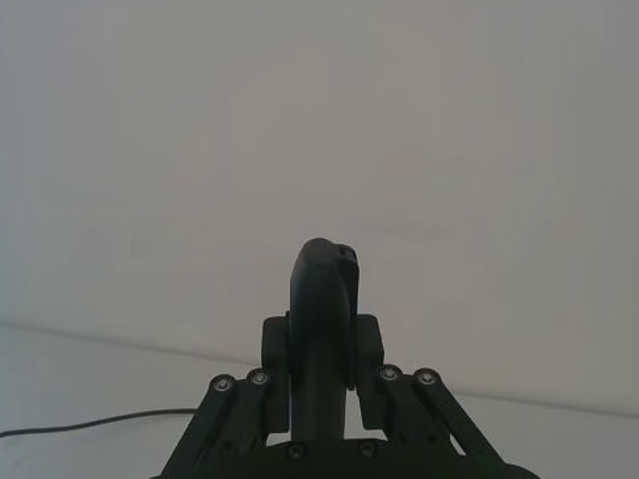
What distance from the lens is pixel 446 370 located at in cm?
52.6

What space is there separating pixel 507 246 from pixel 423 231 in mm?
74

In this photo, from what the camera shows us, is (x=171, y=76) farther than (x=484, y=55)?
Yes

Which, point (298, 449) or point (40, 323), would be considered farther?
point (40, 323)

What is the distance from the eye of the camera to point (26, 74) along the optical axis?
60.2cm

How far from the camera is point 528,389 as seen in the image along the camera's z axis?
0.499m

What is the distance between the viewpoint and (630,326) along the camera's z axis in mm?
442

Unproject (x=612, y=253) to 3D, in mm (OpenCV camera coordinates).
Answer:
(239, 12, 427)

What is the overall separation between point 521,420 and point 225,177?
14.53 inches

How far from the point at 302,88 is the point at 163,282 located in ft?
1.021

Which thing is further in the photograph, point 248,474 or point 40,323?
point 40,323

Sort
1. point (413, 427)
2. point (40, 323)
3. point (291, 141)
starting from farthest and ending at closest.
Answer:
point (40, 323) → point (291, 141) → point (413, 427)

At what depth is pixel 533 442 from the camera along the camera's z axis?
1.414 ft

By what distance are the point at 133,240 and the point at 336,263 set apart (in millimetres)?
534

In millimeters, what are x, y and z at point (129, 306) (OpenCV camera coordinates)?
(-256, 90, 684)

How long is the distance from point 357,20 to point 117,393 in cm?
46.9

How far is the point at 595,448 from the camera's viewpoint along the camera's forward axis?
0.420 metres

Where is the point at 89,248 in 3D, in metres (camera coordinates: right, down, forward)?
(-0.305, 0.012, 0.672)

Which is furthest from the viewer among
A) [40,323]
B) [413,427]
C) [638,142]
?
[40,323]

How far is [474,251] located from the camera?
0.470 metres

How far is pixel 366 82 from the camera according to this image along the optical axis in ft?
1.483

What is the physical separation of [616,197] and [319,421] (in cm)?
35.5

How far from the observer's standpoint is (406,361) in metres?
0.542
